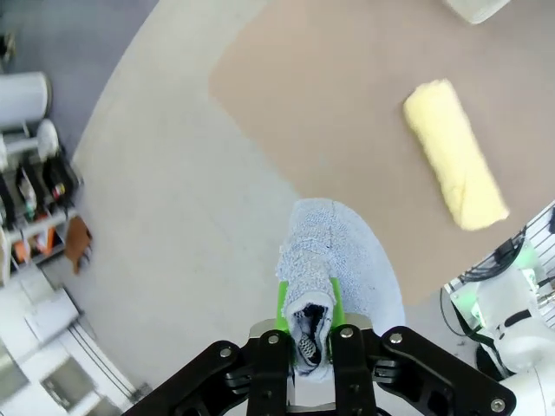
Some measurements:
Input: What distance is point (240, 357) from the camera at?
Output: 0.101 m
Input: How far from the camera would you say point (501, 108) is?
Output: 0.397 m
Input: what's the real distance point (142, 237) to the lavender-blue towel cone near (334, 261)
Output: 2.110 m
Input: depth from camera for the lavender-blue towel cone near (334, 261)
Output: 0.169 m
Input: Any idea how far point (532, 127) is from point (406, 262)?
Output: 0.336 m
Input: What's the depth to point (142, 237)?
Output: 2.044 m
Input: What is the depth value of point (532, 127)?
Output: 0.383 m
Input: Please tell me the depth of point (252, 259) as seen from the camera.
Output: 1.752 m
